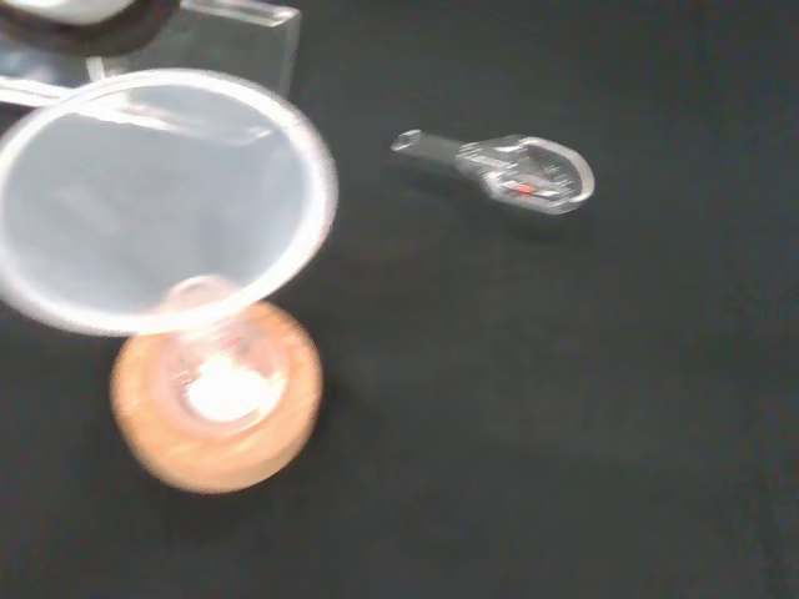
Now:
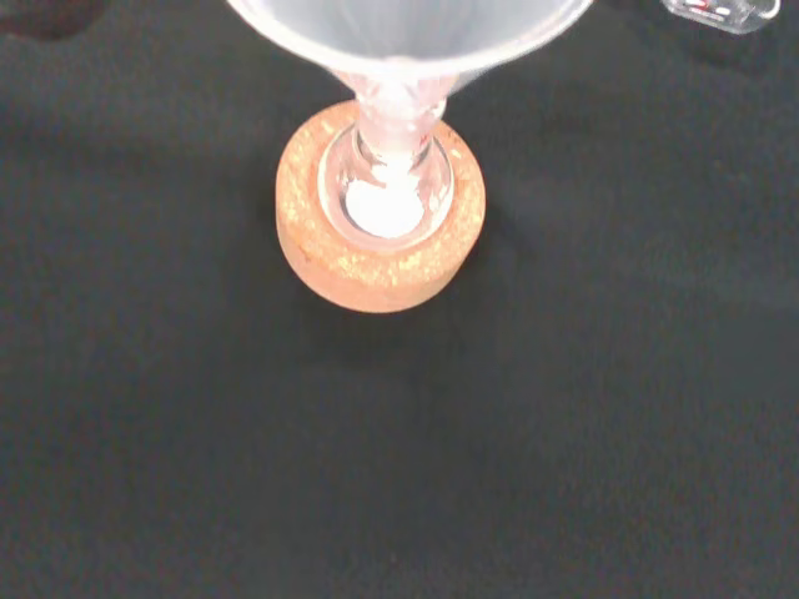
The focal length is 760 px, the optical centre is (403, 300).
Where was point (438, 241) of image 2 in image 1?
[275, 421]
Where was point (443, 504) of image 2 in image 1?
out of view
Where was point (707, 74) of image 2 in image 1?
[530, 249]
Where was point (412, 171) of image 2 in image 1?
[238, 364]
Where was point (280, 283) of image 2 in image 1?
[130, 469]
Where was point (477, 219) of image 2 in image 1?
[314, 396]
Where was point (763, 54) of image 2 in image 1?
[580, 228]
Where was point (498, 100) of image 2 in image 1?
[343, 283]
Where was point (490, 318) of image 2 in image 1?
[334, 487]
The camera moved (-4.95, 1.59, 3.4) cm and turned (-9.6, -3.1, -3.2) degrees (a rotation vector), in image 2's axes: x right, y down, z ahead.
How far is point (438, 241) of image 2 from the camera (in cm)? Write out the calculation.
Match in image 1: (275, 421)
Lens distortion: small
With the camera's turn undone = (275, 421) rotated by (9.6, 3.1, 3.2) degrees = (315, 286)
Shift in x = 315 - 438 = -123 px
Pixels from centre = 315 - 403 = -88 px
Depth = (focal length * move right - pixels from centre * move ahead) / shift = (760 * (-4.95) - (-88) * 3.4) / (-123) = (-3762 - (-299.2)) / (-123) = -3462.8 / (-123) = 28.2 cm
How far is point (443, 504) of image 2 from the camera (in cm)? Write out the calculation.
Match in image 1: out of view, so can't triangulate
Estimated depth: about 27.9 cm
